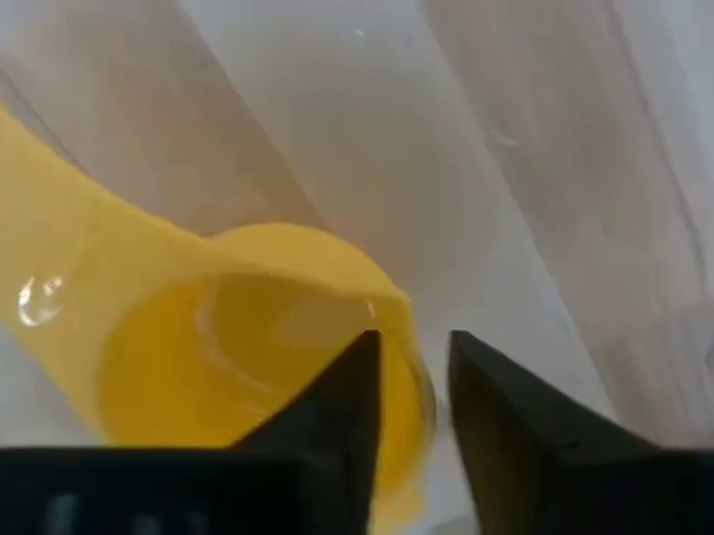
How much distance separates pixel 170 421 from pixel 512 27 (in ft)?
0.463

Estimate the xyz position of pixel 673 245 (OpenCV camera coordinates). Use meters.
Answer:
(0.083, -0.006, 0.123)

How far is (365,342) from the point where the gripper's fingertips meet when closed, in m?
0.018

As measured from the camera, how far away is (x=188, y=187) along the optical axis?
123 mm

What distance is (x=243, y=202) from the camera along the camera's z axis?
124 millimetres

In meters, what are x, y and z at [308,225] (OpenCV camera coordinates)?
(-0.012, -0.011, 0.126)

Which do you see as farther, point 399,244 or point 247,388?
point 247,388

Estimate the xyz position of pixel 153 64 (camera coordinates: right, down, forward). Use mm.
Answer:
(-46, -46, 112)

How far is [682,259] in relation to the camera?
12.5 centimetres

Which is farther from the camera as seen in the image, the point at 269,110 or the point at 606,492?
the point at 269,110

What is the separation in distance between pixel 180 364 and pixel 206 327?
0.014m

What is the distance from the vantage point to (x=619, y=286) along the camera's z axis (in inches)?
5.07

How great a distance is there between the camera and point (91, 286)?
13.3cm

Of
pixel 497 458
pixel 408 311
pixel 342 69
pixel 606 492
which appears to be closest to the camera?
pixel 606 492

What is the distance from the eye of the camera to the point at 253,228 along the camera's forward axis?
4.97 inches

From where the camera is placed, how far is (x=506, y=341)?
137 millimetres

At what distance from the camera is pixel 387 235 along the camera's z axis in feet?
0.414

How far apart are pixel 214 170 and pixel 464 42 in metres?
0.066

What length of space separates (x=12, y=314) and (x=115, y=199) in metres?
0.050

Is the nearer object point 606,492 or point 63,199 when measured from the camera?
point 606,492

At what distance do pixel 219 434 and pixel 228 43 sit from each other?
11.2 centimetres

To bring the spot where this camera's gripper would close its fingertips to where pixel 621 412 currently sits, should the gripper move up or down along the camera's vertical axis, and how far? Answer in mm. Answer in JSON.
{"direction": "down", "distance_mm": 25}

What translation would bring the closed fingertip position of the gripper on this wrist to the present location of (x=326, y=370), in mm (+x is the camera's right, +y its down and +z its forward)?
(-20, -2, -24)

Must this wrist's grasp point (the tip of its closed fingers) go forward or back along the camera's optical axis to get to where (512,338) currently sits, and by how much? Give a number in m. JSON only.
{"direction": "forward", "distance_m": 0.028}

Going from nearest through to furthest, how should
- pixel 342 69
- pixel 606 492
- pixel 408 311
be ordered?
pixel 606 492 → pixel 342 69 → pixel 408 311

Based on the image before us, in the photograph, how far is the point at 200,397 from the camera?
14.9 centimetres
